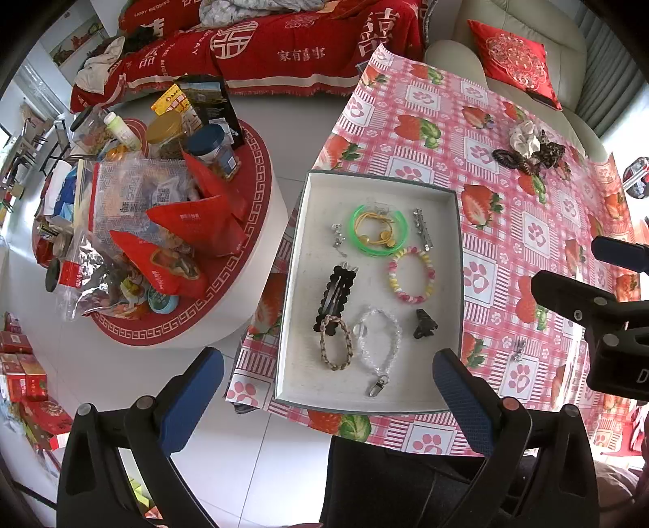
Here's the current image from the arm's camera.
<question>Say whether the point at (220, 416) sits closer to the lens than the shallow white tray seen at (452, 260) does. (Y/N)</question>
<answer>N</answer>
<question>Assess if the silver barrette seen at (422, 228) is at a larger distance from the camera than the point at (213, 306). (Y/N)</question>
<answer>N</answer>
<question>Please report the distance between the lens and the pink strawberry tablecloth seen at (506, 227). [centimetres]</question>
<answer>around 32.6 centimetres</answer>
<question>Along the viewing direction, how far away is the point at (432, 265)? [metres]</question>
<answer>around 0.308 metres</answer>
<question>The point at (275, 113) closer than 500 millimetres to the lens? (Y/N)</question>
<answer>N</answer>
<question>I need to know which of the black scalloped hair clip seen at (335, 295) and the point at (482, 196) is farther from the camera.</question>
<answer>the point at (482, 196)</answer>
